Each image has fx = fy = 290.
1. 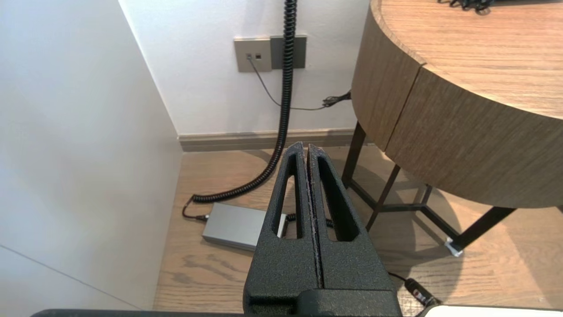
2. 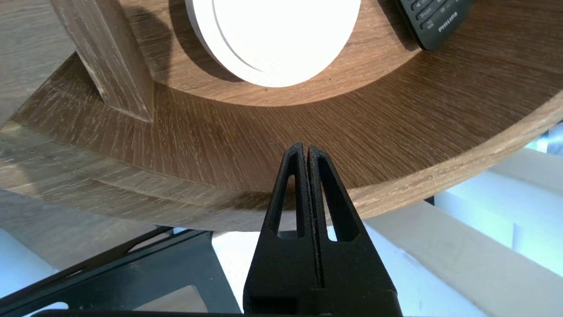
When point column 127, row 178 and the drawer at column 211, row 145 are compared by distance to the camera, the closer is point column 127, row 178.
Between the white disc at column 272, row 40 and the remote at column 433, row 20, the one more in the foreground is the white disc.
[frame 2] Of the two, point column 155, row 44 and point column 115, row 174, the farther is point column 155, row 44.
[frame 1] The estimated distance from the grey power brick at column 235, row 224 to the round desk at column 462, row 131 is 57 cm.
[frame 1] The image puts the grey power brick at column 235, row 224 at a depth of 74 cm.
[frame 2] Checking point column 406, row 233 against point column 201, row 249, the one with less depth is point column 406, row 233.
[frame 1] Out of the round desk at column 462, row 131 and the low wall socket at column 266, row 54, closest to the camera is the round desk.
